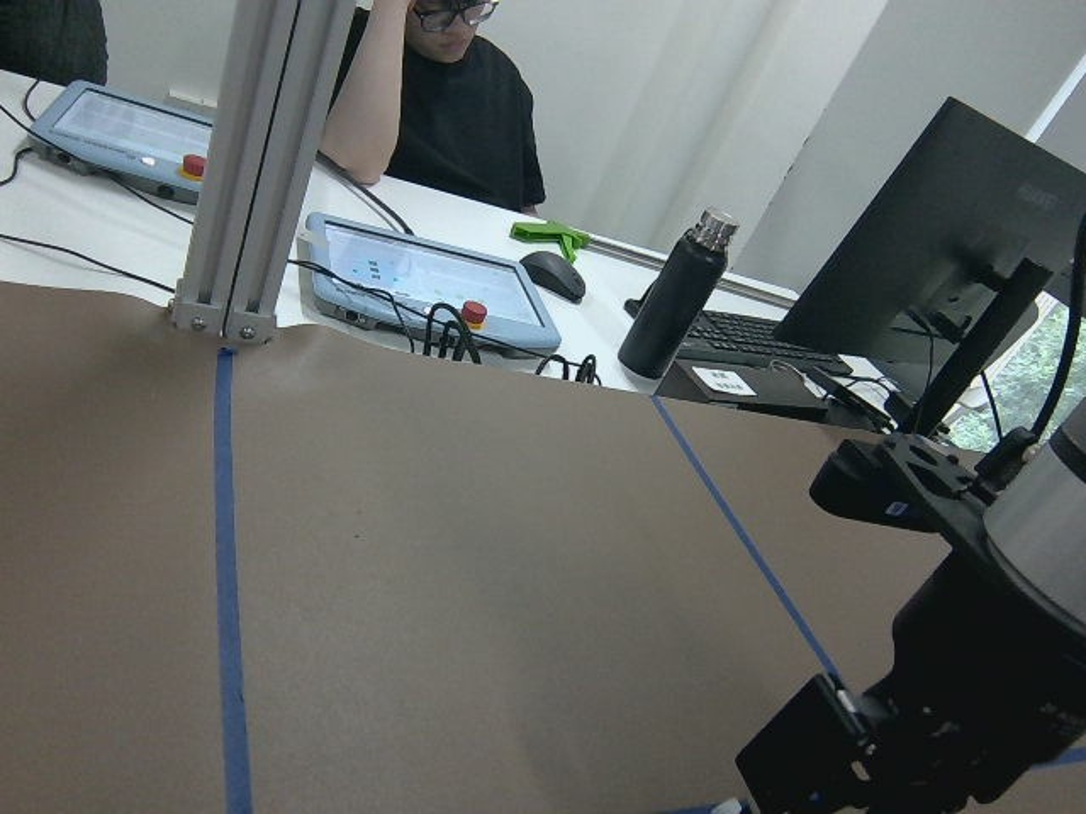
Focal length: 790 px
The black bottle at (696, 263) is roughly 6.7 cm across.
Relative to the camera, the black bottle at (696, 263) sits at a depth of 97.8 cm.
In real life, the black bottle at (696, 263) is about 23.1 cm long.
